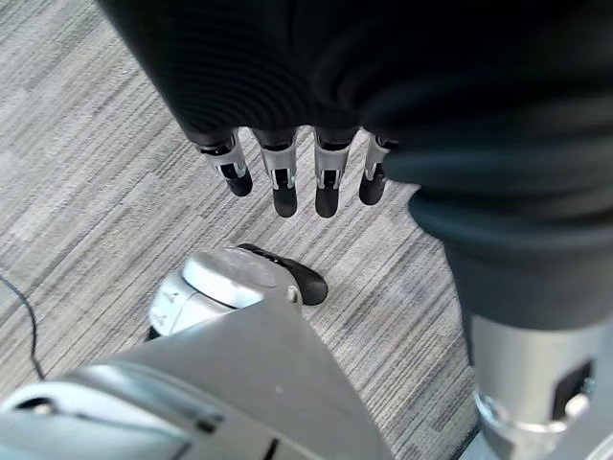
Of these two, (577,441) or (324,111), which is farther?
(577,441)

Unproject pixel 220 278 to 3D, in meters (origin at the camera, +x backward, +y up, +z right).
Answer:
(-0.215, -0.022, -0.066)

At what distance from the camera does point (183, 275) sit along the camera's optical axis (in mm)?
212

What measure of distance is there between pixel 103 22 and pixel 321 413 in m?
0.651

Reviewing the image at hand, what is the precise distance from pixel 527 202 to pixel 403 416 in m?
0.577

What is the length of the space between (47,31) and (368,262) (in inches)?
25.14

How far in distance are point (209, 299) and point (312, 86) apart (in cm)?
17.1

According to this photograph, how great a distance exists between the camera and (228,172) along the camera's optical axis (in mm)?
149

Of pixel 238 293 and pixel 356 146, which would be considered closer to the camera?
pixel 238 293

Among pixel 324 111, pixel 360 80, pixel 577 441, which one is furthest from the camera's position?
pixel 577 441

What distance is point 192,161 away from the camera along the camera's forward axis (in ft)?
1.647

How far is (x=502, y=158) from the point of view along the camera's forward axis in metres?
0.054

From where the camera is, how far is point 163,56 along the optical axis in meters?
0.065

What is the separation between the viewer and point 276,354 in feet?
0.472

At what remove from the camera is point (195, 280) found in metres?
0.209

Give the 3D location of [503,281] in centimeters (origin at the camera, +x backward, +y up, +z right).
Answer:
(-7.4, -0.8, 4.7)

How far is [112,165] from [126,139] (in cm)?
4.8

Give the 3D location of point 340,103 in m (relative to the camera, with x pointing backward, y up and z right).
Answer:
(-0.074, 0.035, 0.007)

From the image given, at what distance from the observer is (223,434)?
0.085 metres

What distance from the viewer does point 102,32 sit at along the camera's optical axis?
478mm

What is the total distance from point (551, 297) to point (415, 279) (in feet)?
1.612

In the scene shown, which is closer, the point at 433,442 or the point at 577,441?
the point at 577,441

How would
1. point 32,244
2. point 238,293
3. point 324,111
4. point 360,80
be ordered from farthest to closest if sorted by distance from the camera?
point 32,244, point 238,293, point 324,111, point 360,80
